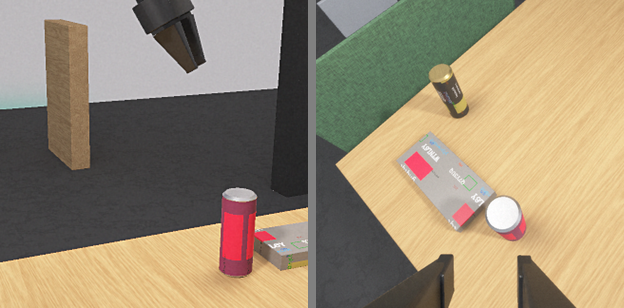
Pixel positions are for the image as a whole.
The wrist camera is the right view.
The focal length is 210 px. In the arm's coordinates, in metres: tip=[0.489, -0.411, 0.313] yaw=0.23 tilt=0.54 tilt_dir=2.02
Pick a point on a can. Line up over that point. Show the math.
Can: at (505, 217)
Spot straight below the gripper: (525, 266)
Offset right in the picture: about -0.018 m
Offset up in the picture: about 0.062 m
Picture right, in the arm's axes = (cos(yaw), sin(yaw)) = (cos(0.23), sin(0.23)) = (0.974, 0.228)
Picture up, in the arm's axes = (-sin(yaw), cos(yaw)) = (-0.228, 0.974)
Move = offset right * picture right + offset up * picture up = -0.018 * (0.974, 0.228) + 0.062 * (-0.228, 0.974) = (-0.032, 0.056) m
New position = tip + move = (0.489, -0.411) + (-0.032, 0.056) = (0.457, -0.355) m
Distance to move = sqrt((-0.032)^2 + 0.056^2) = 0.064 m
Lined up before the move (within 0.02 m)? 0.064 >= 0.02, so no
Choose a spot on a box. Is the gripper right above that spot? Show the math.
Box: at (446, 180)
Spot straight below the gripper: (525, 266)
Offset right in the picture: about -0.160 m
Offset up in the picture: about 0.162 m
Picture right, in the arm's axes = (cos(yaw), sin(yaw)) = (cos(0.23), sin(0.23)) = (0.974, 0.228)
Picture up, in the arm's axes = (-sin(yaw), cos(yaw)) = (-0.228, 0.974)
Move = offset right * picture right + offset up * picture up = -0.160 * (0.974, 0.228) + 0.162 * (-0.228, 0.974) = (-0.193, 0.121) m
New position = tip + move = (0.489, -0.411) + (-0.193, 0.121) = (0.296, -0.290) m
Distance to move = sqrt((-0.193)^2 + 0.121^2) = 0.228 m
Lined up (within 0.02 m)? 0.228 >= 0.02, so no
